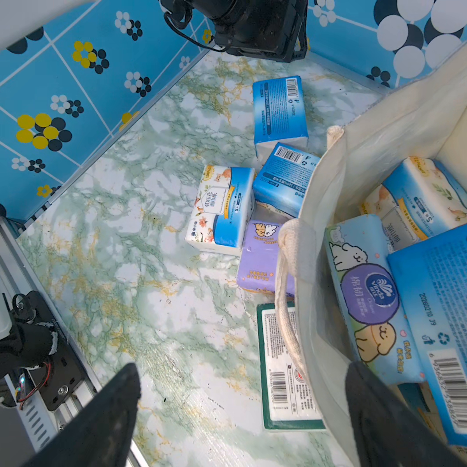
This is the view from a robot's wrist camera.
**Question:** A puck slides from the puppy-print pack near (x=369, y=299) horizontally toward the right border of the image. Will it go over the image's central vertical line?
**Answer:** no

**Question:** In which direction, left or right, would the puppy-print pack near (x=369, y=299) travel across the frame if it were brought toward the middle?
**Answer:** left

